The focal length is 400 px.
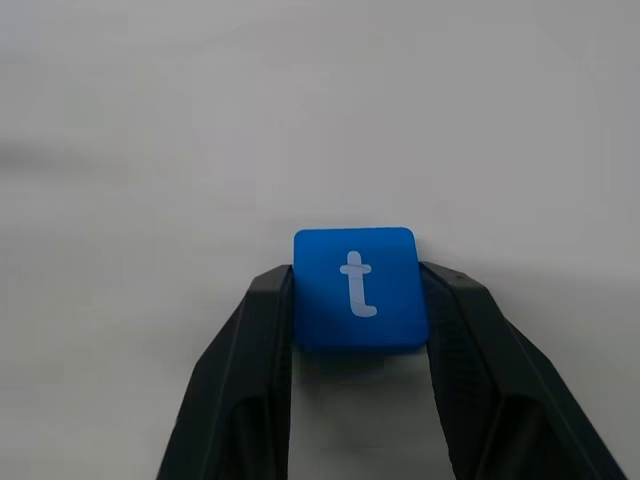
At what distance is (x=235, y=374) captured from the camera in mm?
61

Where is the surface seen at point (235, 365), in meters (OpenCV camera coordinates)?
(-0.012, 0.020, 0.062)

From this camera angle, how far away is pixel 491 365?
6.2cm

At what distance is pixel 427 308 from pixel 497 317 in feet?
0.066

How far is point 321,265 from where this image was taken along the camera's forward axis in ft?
0.316

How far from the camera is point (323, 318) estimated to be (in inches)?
3.53

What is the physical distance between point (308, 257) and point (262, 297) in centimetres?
2.5

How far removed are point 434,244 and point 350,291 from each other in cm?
4.3

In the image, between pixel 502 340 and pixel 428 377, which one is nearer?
pixel 502 340

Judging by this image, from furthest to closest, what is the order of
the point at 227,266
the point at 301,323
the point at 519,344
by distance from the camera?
the point at 227,266 > the point at 301,323 > the point at 519,344

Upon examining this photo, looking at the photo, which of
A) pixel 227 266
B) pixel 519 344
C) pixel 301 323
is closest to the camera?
pixel 519 344

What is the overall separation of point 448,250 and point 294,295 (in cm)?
5.5

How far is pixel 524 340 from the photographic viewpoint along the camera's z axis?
0.066 meters

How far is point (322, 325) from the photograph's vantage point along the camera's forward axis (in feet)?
0.292

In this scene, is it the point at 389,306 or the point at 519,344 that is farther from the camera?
the point at 389,306

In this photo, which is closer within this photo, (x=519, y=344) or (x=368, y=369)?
(x=519, y=344)

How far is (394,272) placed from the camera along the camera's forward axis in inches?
3.72

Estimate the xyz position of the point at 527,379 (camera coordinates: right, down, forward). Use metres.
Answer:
(0.034, 0.022, 0.061)

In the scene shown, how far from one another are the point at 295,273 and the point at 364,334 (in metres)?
0.022

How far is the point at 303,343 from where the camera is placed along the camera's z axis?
0.087m

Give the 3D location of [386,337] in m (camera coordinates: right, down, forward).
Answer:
(0.016, 0.021, 0.087)

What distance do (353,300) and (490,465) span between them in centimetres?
4.1

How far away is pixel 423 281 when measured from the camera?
3.62 inches
